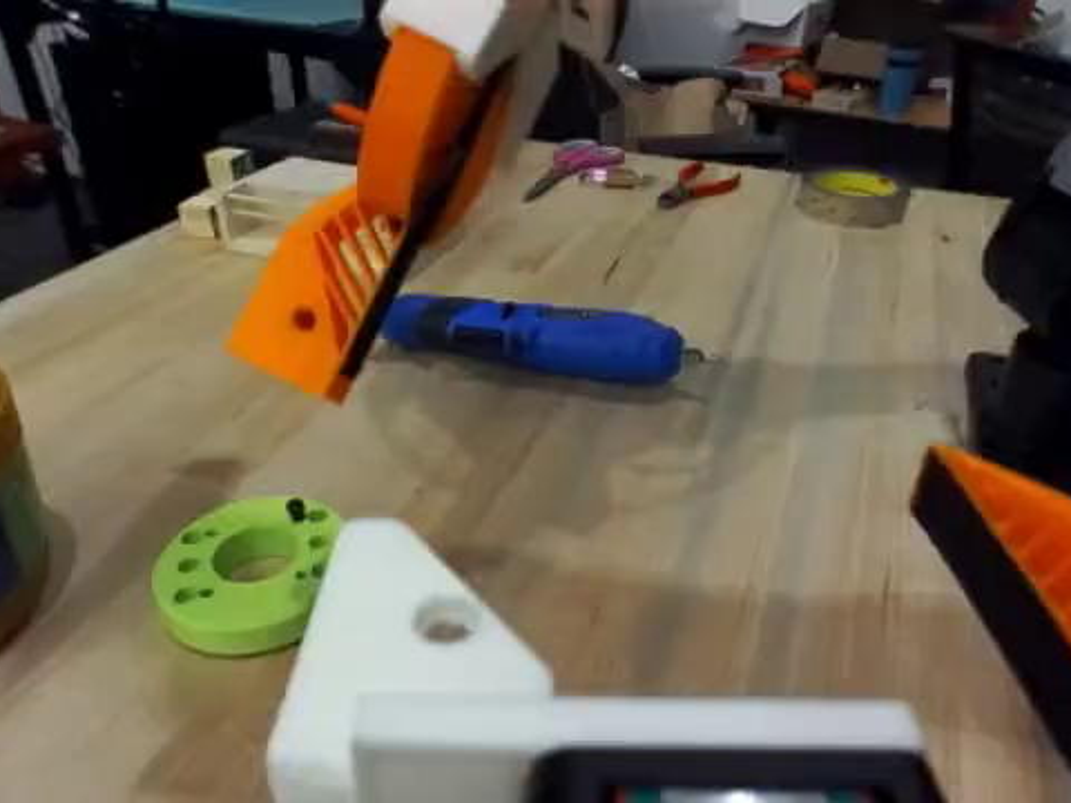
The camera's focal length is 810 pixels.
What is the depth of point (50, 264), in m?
2.656
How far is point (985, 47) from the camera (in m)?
1.401
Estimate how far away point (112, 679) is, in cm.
33.8
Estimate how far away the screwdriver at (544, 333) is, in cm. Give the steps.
Actual size ≈ 4.2 cm
Endpoints: (540, 371), (548, 307)
Size in the image = √((548 - 540)² + (371 - 307)²) = 64 px
Distance = focal length × actual size / size in the image = 810 × 4.2 / 64 = 53.2 cm
